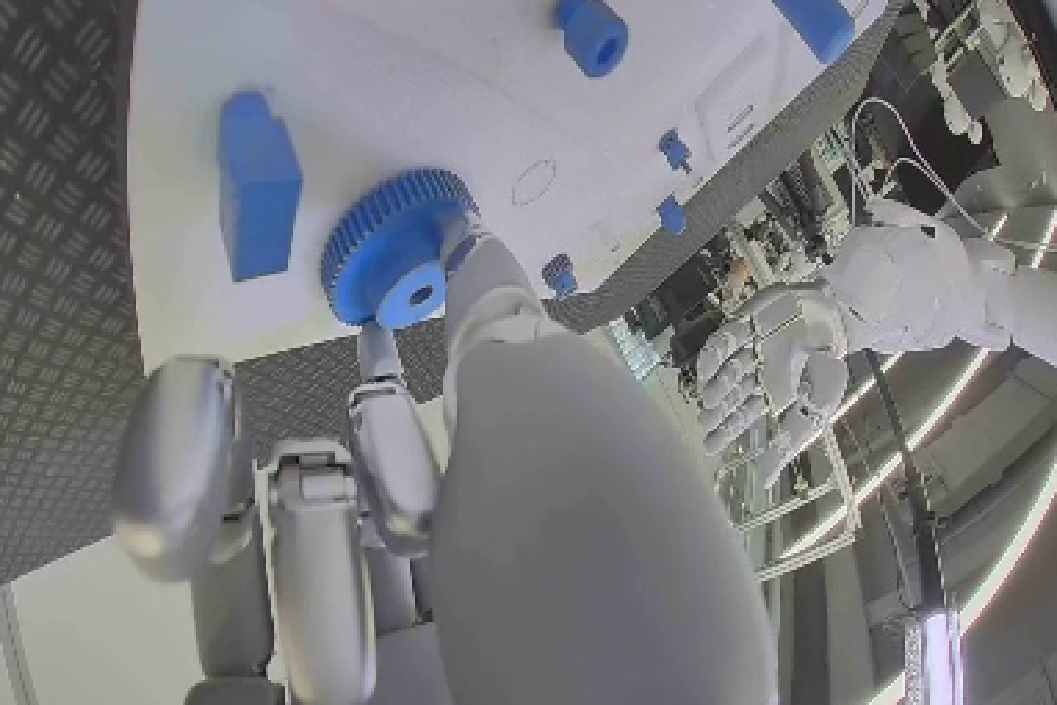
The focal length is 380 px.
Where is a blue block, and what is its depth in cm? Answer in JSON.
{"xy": [255, 181], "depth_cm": 5.1}
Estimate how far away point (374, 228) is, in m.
0.106
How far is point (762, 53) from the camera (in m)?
0.134
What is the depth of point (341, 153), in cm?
8.7
